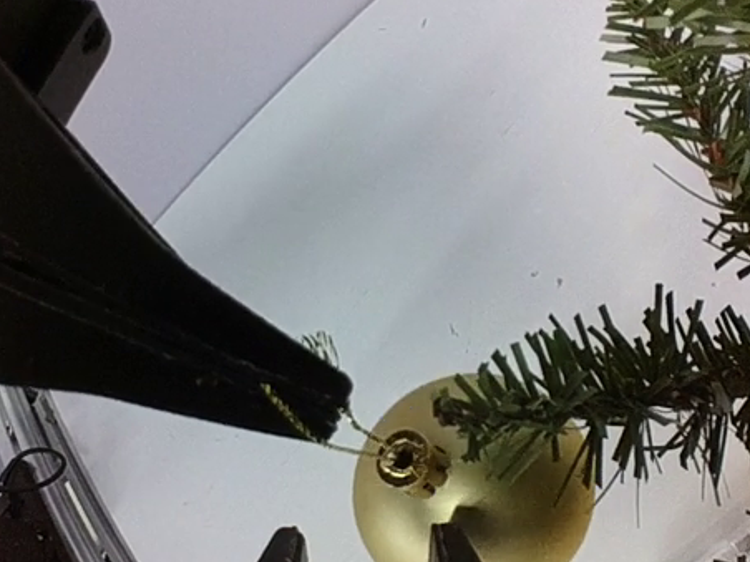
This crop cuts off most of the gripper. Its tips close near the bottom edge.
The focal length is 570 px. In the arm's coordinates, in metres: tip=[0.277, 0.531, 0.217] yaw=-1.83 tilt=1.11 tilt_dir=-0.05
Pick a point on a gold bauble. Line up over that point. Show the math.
Gold bauble: pixel (413, 483)
Spot straight below the gripper: (396, 557)
Offset right in the picture: about 0.008 m
Offset up in the picture: about 0.013 m
Picture right, in the arm's axes = (cos(yaw), sin(yaw)) = (cos(-1.83), sin(-1.83)) = (-0.256, -0.967)
Picture up, in the arm's axes = (-sin(yaw), cos(yaw)) = (0.967, -0.256)
Move = offset right * picture right + offset up * picture up = 0.008 * (-0.256, -0.967) + 0.013 * (0.967, -0.256) = (0.011, -0.011) m
Target = tip + move = (0.277, 0.531) + (0.011, -0.011) = (0.288, 0.520) m
Length of the move = sqrt(0.011^2 + (-0.011)^2) = 0.016 m
Lined up to begin with (within 0.02 m)? 0.016 < 0.02, so yes
